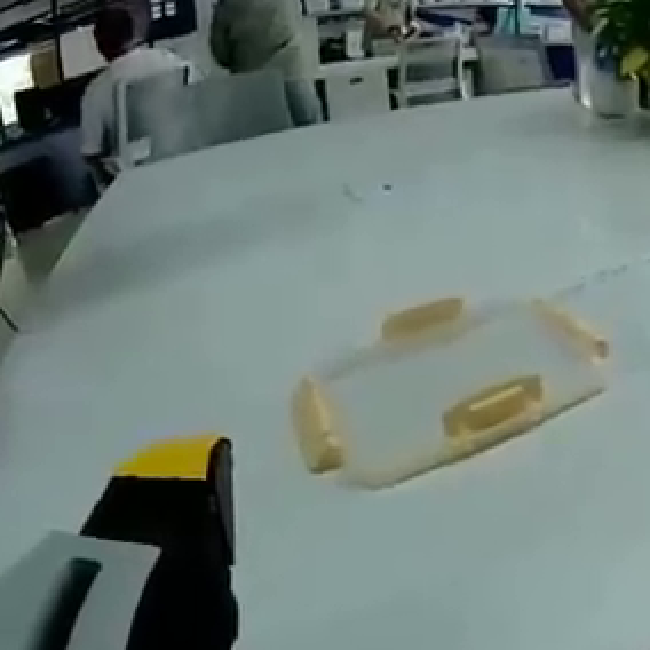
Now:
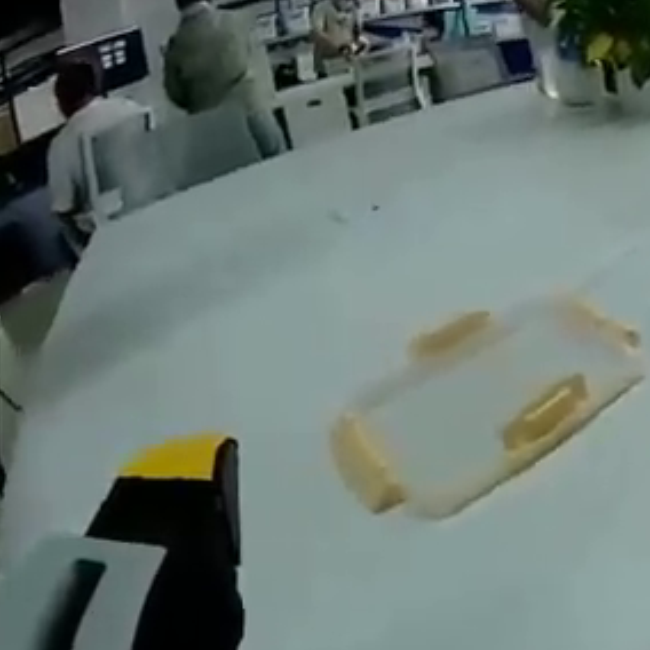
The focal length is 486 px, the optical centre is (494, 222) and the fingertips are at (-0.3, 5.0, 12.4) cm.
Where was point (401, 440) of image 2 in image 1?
[352, 411]
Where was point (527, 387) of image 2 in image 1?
[481, 380]
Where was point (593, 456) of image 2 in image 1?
[543, 455]
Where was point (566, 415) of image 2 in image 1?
[516, 412]
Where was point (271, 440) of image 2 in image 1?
[237, 392]
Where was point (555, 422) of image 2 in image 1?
[502, 417]
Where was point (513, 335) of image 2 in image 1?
[480, 328]
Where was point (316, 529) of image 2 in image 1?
[257, 480]
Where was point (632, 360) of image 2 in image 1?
[595, 371]
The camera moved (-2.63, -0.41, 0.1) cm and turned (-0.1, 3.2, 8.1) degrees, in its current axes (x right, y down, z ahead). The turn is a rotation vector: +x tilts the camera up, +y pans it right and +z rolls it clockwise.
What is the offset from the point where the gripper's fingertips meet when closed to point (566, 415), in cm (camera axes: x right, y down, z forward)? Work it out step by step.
Match in image 1: (516, 412)
Lens distortion: noticeable, but triangulation still works here
Without the rotation = (516, 412) rotated by (0.1, -3.2, -8.1) degrees = (515, 407)
Disparity in x = 515 − 566 = -51 px
Pixels from centre = 515 − 494 = 21 px
Depth = (focal length × move right − pixels from centre × move ahead) / disparity = (486 × (-2.63) − 21 × 0.1) / (-51) = (-1278.18 − 2.1) / (-51) = -1280.28 / (-51) = 25.1 cm
Right of the camera ≈ 4.0 cm
Down from the camera ≈ 10.6 cm
Offset = (right, down, depth) − fingertips = (4.0, 10.6, 25.1) − (-0.3, 5.0, 12.4) = (4.3, 5.6, 12.7) cm
Is that point where the fingertips would close? no
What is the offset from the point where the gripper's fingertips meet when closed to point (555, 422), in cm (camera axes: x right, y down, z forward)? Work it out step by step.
Match in image 1: (502, 417)
Lens distortion: noticeable, but triangulation still works here
Without the rotation = (502, 417) rotated by (0.1, -3.2, -8.1) degrees = (502, 415)
Disparity in x = 502 − 555 = -53 px
Pixels from centre = 502 − 494 = 8 px
Depth = (focal length × move right − pixels from centre × move ahead) / disparity = (486 × (-2.63) − 8 × 0.1) / (-53) = (-1278.18 − 0.8) / (-53) = -1278.98 / (-53) = 24.1 cm
Right of the camera ≈ 3.2 cm
Down from the camera ≈ 10.6 cm
Offset = (right, down, depth) − fingertips = (3.2, 10.6, 24.1) − (-0.3, 5.0, 12.4) = (3.5, 5.6, 11.7) cm
Is that point where the fingertips would close? no
